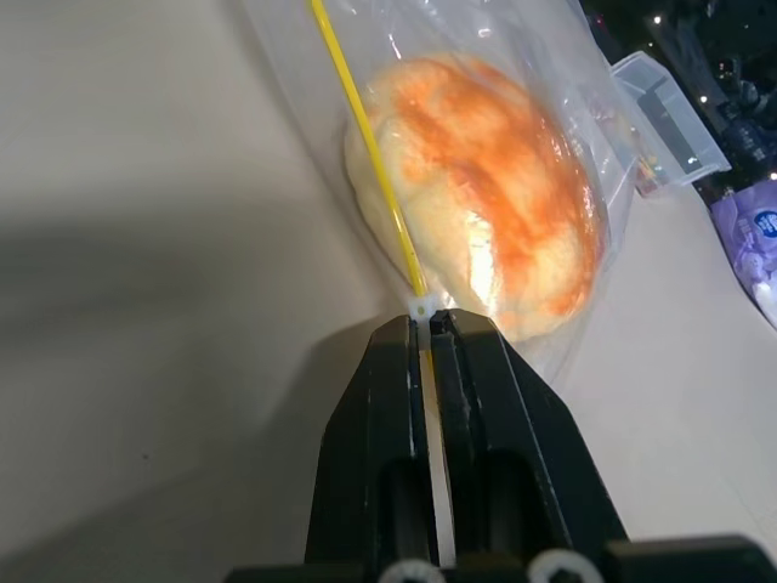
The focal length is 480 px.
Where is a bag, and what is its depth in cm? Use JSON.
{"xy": [492, 97], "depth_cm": 12.4}
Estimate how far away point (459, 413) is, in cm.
7.0
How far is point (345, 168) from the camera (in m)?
0.132
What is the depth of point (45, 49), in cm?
8.9
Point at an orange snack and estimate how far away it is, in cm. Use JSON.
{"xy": [494, 194], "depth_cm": 11.4}
